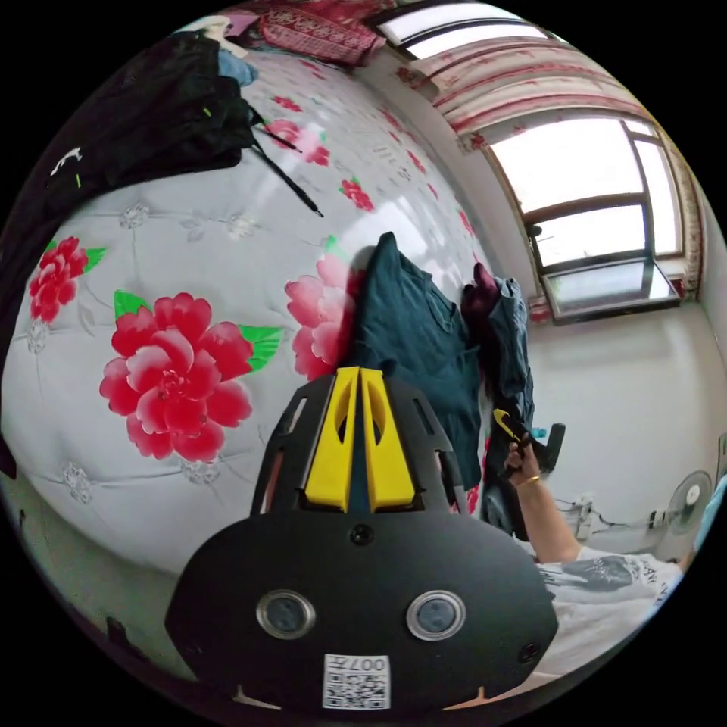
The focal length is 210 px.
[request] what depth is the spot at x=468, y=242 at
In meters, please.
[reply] About 0.982 m.
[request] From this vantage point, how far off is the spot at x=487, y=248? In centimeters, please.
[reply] About 144.3 cm.
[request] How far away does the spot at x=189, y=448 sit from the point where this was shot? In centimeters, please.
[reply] About 12.9 cm.
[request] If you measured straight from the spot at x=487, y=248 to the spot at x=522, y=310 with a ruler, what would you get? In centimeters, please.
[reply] About 122.8 cm.
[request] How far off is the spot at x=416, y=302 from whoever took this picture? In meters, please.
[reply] About 0.407 m.
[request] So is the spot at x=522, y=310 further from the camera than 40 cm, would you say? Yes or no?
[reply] Yes.
